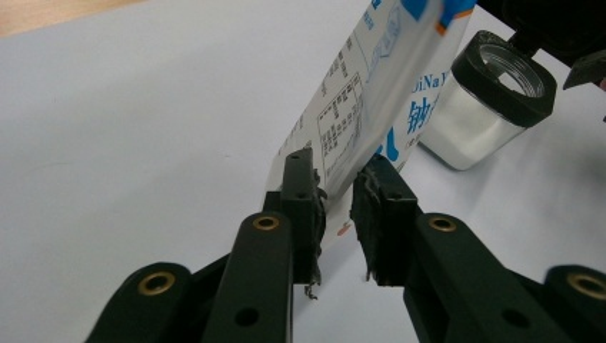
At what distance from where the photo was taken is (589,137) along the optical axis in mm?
383

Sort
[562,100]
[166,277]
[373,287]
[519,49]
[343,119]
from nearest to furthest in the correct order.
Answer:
[166,277], [343,119], [373,287], [519,49], [562,100]

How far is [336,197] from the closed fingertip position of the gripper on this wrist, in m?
0.009

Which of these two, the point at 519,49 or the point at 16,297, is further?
the point at 519,49

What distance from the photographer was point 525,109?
8.17 inches

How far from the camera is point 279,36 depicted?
298mm

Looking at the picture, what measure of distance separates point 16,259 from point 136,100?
0.113 m

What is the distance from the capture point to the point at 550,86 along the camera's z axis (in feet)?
0.763

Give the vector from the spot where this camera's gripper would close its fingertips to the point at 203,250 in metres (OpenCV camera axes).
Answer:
(-0.065, 0.042, 0.061)

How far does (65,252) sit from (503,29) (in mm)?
607

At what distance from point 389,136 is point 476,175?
0.214 meters

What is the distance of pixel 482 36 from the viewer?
0.789 feet

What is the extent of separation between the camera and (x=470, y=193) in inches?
10.39

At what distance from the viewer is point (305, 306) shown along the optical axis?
17.3cm

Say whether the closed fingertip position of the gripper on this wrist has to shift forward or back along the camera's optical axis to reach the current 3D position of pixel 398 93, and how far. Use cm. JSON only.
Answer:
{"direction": "back", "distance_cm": 2.8}

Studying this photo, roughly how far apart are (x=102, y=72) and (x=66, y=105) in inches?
1.41

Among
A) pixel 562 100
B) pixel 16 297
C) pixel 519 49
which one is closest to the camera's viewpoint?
pixel 16 297

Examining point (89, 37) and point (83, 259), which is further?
point (89, 37)

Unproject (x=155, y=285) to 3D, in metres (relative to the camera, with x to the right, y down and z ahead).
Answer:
(-0.029, 0.022, 0.060)

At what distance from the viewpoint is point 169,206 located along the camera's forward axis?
18.0cm

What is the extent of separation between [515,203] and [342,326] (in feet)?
0.671

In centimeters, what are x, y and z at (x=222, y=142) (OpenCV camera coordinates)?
(-5.6, -2.0, 21.5)

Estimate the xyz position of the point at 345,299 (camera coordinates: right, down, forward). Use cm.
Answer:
(2.5, 7.5, 18.2)

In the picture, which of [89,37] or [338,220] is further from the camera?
[89,37]

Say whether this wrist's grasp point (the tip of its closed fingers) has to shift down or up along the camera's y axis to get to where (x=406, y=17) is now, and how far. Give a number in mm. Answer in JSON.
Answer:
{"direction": "up", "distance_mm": 42}

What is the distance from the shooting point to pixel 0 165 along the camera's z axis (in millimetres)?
164

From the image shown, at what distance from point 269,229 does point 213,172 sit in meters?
0.138
